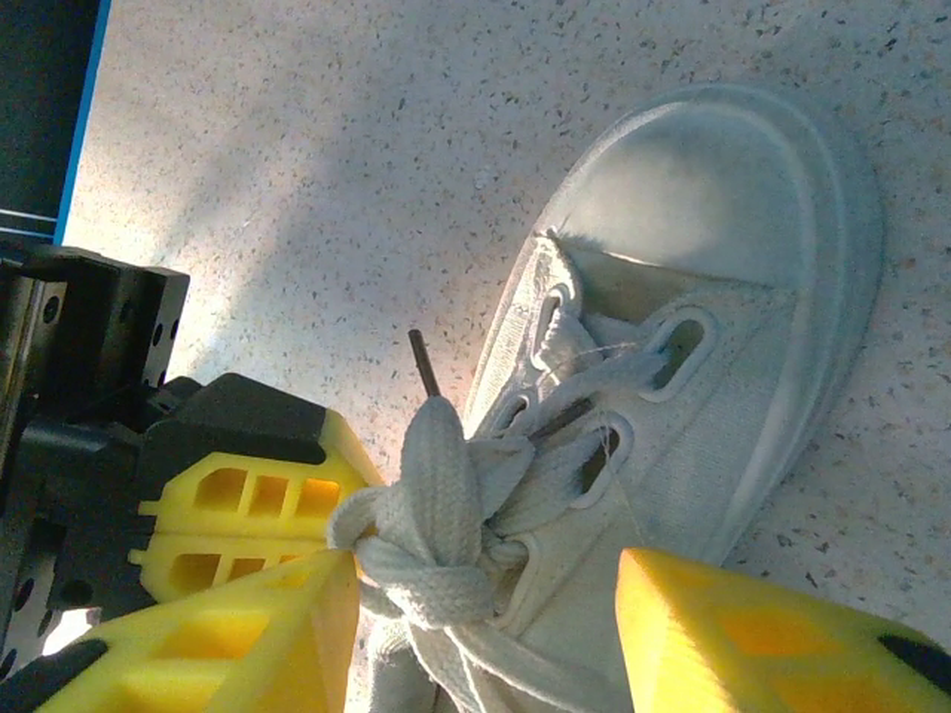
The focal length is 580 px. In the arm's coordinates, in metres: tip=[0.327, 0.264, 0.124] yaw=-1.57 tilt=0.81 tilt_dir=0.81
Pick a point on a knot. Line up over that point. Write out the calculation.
Knot: at (433, 513)
Spot straight below the gripper: (617, 524)
Error right in the picture: about -0.025 m
Error up in the picture: about 0.005 m
Picture right, in the arm's axes = (cos(yaw), sin(yaw)) = (cos(-1.57), sin(-1.57)) = (0.001, -1.000)
Picture up, in the arm's axes = (-sin(yaw), cos(yaw)) = (1.000, 0.001)
Move = error right * picture right + error up * picture up = -0.025 * (0.001, -1.000) + 0.005 * (1.000, 0.001) = (0.005, 0.025) m
Target = tip + move = (0.327, 0.264) + (0.005, 0.025) = (0.332, 0.289) m
Distance to move = sqrt(0.005^2 + 0.025^2) = 0.025 m
Lined up before moving (within 0.02 m)? 0.025 >= 0.02, so no
